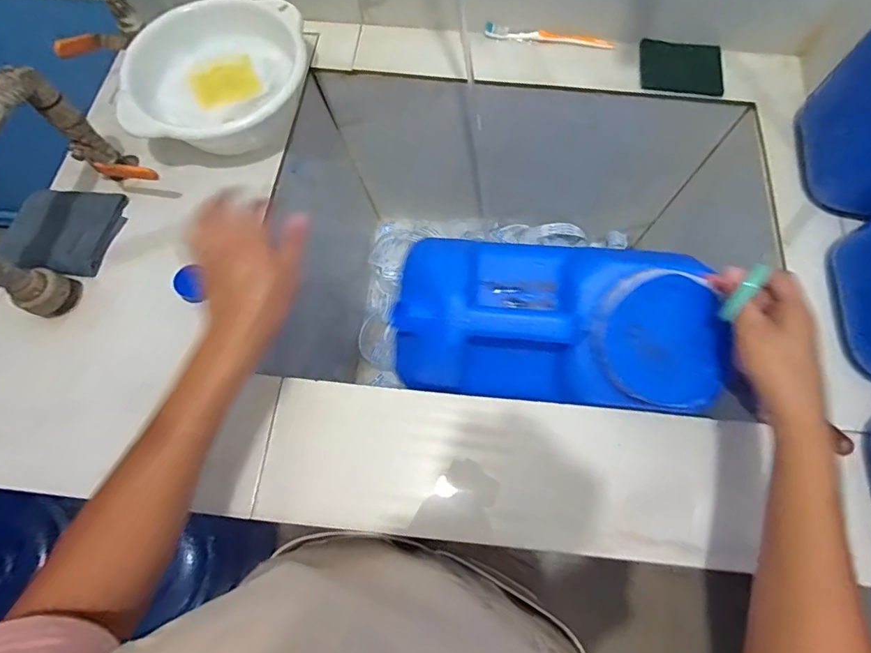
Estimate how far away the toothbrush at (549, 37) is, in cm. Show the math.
Edges: (484, 29), (613, 48)
Physical span across the view ≈ 17.7 cm
Span in pixels = √((613 − 484)² + (48 − 29)²) = 130 px
Focal length ≈ 490 px
Depth = focal length × physical span / span in pixels = 490 × 17.7 / 130 = 66.7 cm
